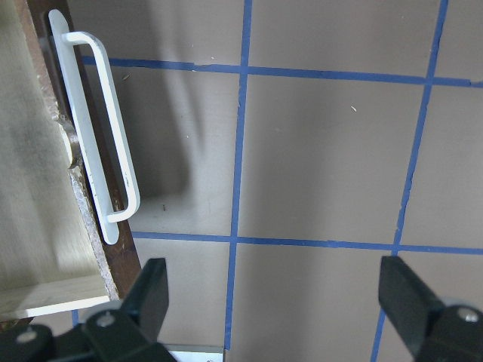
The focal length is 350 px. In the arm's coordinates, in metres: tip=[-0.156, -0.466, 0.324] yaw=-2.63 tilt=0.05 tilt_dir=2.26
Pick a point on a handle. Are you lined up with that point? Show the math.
Handle: at (121, 139)
Where the gripper would land: (259, 148)
Gap right in the picture ≈ -0.123 m
Gap up in the picture ≈ 0.037 m
Picture right, in the arm's axes = (cos(yaw), sin(yaw)) = (cos(-2.63), sin(-2.63)) = (-0.872, -0.490)
Picture up, in the arm's axes = (-sin(yaw), cos(yaw)) = (0.490, -0.872)
Move = gap right × picture right + gap up × picture up = -0.123 × (-0.872, -0.490) + 0.037 × (0.490, -0.872) = (0.125, 0.028) m
Target = tip + move = (-0.156, -0.466) + (0.125, 0.028) = (-0.031, -0.438) m
Distance to move = √(0.125² + 0.028²) = 0.128 m
Lined up (within 0.02 m)? 0.128 ≥ 0.02, so no
